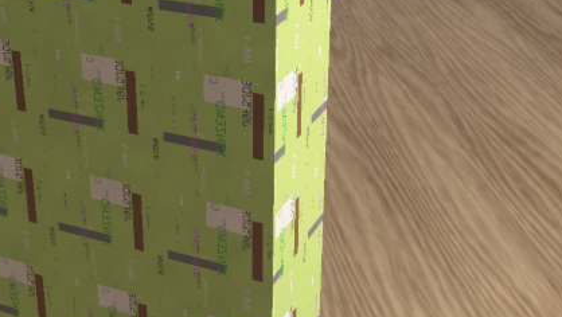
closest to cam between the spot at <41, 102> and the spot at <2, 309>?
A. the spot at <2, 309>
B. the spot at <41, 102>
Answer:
B.
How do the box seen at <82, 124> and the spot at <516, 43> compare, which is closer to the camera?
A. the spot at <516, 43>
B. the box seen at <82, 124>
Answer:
B.
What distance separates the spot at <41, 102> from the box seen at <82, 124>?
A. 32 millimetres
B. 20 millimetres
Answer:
B.
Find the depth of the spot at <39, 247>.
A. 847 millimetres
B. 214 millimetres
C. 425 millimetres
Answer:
C.
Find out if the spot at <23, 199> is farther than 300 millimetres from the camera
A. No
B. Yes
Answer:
B.
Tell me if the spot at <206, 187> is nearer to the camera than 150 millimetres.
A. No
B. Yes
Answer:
A.
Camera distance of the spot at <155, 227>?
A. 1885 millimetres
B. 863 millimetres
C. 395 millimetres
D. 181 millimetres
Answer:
C.
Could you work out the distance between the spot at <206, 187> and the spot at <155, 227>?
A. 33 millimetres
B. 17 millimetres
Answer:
A.
